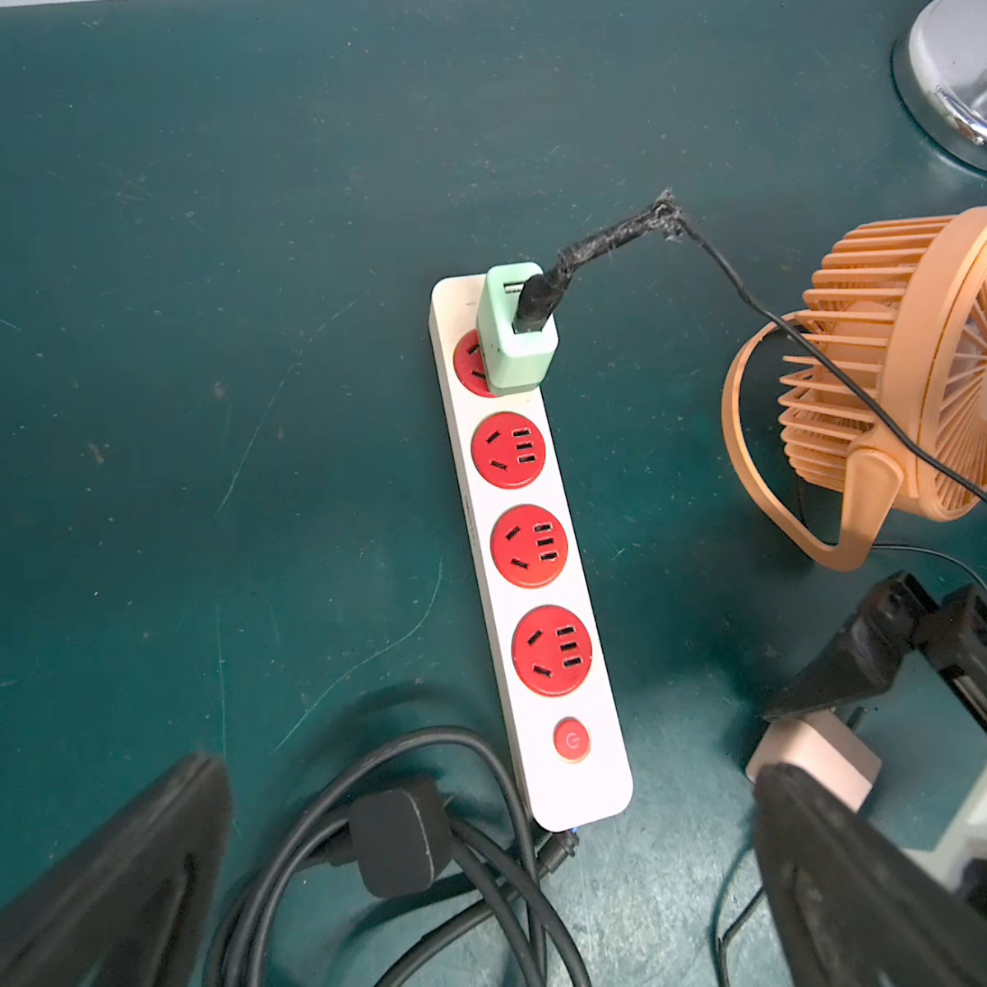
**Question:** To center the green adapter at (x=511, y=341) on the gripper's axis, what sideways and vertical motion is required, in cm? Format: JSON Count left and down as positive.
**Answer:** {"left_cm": -0.8, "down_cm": -3.2}

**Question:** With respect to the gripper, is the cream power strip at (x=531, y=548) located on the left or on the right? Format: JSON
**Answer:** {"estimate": "right"}

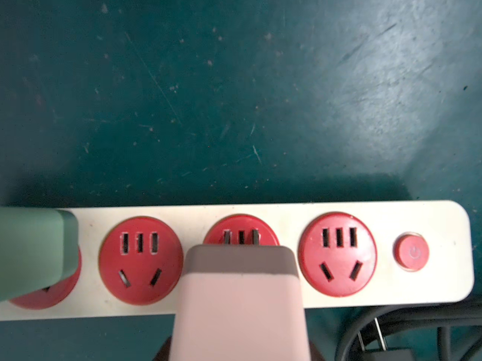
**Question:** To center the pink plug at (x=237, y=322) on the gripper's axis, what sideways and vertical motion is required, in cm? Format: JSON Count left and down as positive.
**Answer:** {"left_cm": 0.1, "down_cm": -2.6}

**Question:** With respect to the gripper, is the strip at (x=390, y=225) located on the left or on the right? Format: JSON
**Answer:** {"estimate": "right"}

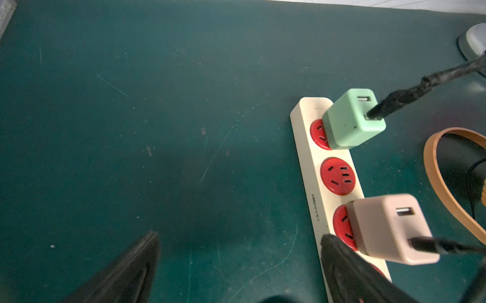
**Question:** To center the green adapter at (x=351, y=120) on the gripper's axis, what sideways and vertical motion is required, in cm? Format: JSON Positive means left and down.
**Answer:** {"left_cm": -9.6, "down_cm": -4.1}

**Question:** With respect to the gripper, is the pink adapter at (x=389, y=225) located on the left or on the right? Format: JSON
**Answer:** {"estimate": "right"}

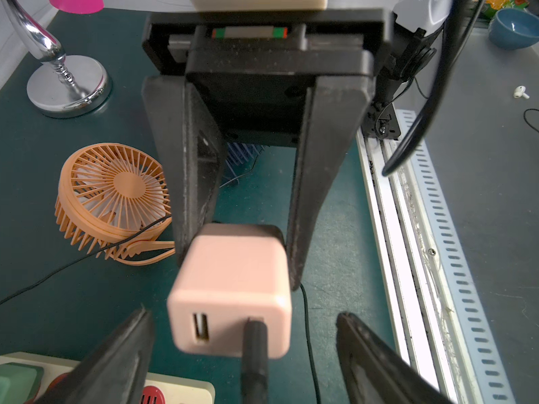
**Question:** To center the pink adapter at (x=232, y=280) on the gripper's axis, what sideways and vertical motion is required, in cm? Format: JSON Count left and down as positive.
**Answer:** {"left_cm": 0.4, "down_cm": -2.9}

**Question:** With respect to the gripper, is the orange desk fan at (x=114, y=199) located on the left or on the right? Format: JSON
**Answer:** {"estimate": "left"}

